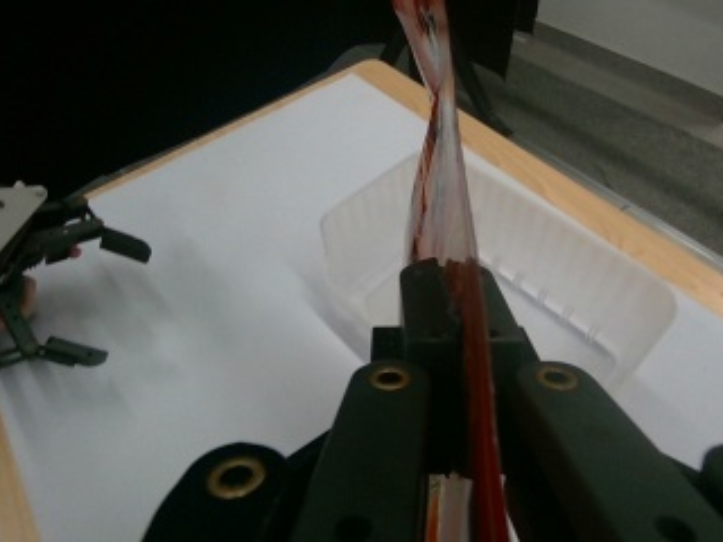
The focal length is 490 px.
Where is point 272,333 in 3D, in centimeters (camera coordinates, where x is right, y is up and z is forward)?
(-7.6, -5.4, 43.2)

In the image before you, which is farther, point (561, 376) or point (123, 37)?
point (123, 37)

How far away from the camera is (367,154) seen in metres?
0.558

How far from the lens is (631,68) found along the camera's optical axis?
1.649 meters

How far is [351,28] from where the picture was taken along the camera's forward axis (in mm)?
1597

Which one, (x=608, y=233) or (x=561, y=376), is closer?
(x=561, y=376)

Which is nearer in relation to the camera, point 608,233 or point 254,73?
point 608,233

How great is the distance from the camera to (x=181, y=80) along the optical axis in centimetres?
135.6

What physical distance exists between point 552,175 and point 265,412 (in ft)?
1.294

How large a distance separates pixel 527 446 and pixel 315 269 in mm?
411

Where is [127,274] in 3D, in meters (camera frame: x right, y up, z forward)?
(-0.223, -0.003, 0.489)

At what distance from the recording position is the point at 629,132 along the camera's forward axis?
1517mm

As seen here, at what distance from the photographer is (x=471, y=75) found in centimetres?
150.4

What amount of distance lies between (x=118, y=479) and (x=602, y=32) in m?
1.927

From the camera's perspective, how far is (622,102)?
1608 mm

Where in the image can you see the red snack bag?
[439,170]

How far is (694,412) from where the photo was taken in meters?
0.348

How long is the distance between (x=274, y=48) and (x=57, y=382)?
1289 millimetres
